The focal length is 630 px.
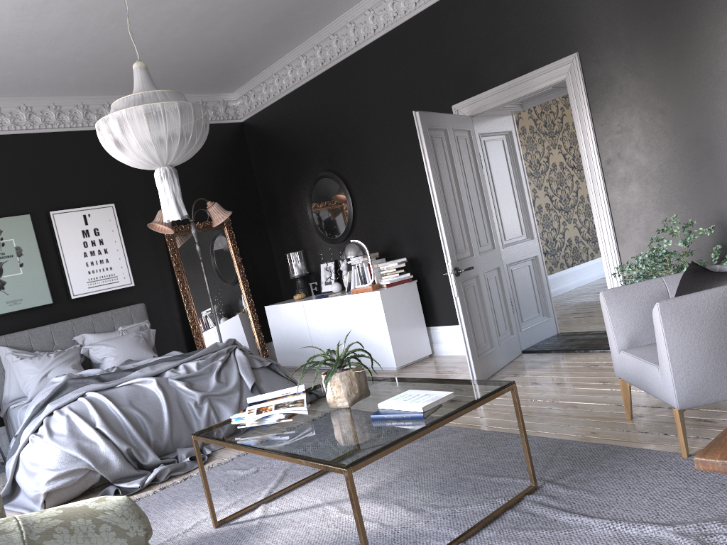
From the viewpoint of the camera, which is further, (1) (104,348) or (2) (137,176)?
(2) (137,176)

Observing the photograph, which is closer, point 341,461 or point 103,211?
point 341,461

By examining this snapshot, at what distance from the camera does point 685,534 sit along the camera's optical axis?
2436 millimetres

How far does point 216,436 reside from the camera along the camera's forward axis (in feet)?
11.0

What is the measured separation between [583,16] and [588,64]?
370mm

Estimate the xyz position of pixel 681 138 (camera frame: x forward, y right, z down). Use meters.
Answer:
(4.67, 2.36, -1.09)

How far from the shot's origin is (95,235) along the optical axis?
765 cm

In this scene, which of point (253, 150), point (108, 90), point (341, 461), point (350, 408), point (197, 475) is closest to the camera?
point (341, 461)

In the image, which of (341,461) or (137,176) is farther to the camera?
(137,176)

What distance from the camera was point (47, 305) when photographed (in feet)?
23.7

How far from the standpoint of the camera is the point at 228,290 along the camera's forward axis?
28.3 ft

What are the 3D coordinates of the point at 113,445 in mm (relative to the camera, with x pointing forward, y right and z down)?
(4774, -1892, 1216)

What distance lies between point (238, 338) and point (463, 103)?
4.43 m

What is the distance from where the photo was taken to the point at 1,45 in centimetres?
577

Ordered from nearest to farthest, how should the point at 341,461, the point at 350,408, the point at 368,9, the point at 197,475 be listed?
1. the point at 341,461
2. the point at 350,408
3. the point at 197,475
4. the point at 368,9

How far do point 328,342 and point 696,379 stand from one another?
4.93 meters

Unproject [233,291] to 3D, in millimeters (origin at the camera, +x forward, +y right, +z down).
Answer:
(8668, -1794, 86)

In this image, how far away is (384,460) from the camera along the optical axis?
4.03 m

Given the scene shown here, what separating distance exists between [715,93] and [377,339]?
386 cm

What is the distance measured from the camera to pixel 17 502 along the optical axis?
4907 mm

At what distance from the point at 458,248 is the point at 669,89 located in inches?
78.9

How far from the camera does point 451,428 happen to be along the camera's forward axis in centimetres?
437

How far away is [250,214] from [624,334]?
6382 mm
